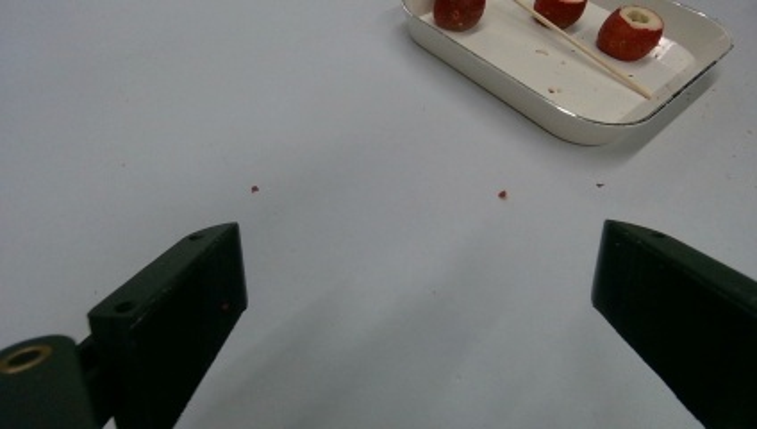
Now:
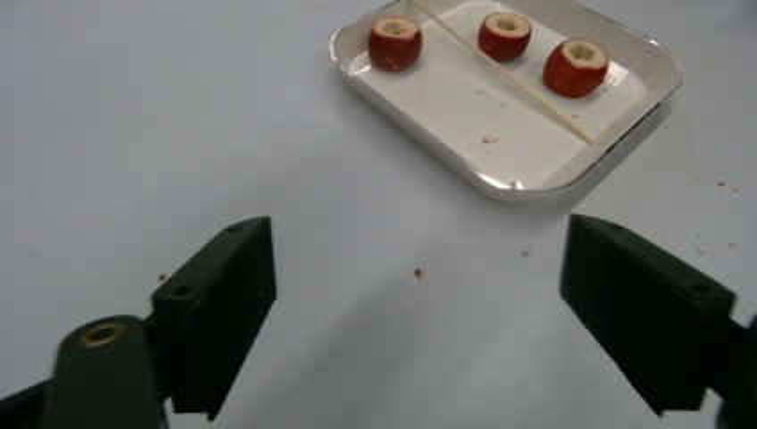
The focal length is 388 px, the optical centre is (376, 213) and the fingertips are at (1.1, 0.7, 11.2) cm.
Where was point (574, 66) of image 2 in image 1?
[632, 27]
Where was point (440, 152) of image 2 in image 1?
[514, 92]
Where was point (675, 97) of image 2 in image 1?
[721, 65]
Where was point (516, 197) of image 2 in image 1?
[591, 132]
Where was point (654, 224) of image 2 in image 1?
[715, 167]
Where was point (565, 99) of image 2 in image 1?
[619, 61]
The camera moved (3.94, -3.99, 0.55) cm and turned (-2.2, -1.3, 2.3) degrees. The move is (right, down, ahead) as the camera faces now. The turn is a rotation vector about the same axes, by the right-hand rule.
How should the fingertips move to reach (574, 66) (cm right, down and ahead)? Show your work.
Same point in image 1: (632, 27)
Lens distortion: small
Without the rotation = (632, 27) rotated by (2.2, 1.3, -2.3) degrees = (642, -6)
Disparity in y = -6 − 66 = -72 px
Pixels from centre = -6 − 213 = -219 px
Depth = (focal length × move down − pixels from centre × move ahead) / disparity = (388 × (-3.99) − (-219) × 0.55) / (-72) = (-1548.12 − (-120.45)) / (-72) = -1427.67 / (-72) = 19.8 cm
Right of the camera = (x − centre x) × depth / focal length = (574 − 376) × 19.8 / 388 = 10.1 cm
Down from the camera = (y − centre y) × depth / focal length = (66 − 213) × 19.8 / 388 = -7.5 cm
Offset = (right, down, depth) − fingertips = (10.1, -7.5, 19.8) − (1.1, 0.7, 11.2) = (9.0, -8.2, 8.6) cm
Would the fingertips close on that exact spot? no
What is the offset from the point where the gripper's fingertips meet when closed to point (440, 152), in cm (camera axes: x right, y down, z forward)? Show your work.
Same point in image 1: (514, 92)
Lens distortion: small
Without the rotation = (514, 92) rotated by (2.2, 1.3, -2.3) degrees = (521, 69)
Disparity in y = 69 − 152 = -83 px
Pixels from centre = 69 − 213 = -144 px
Depth = (focal length × move down − pixels from centre × move ahead) / disparity = (388 × (-3.99) − (-144) × 0.55) / (-83) = (-1548.12 − (-79.2)) / (-83) = -1468.92 / (-83) = 17.7 cm
Right of the camera = (x − centre x) × depth / focal length = (440 − 376) × 17.7 / 388 = 2.9 cm
Down from the camera = (y − centre y) × depth / focal length = (152 − 213) × 17.7 / 388 = -2.8 cm
Offset = (right, down, depth) − fingertips = (2.9, -2.8, 17.7) − (1.1, 0.7, 11.2) = (1.8, -3.5, 6.5) cm
Would the fingertips close on that exact spot? no
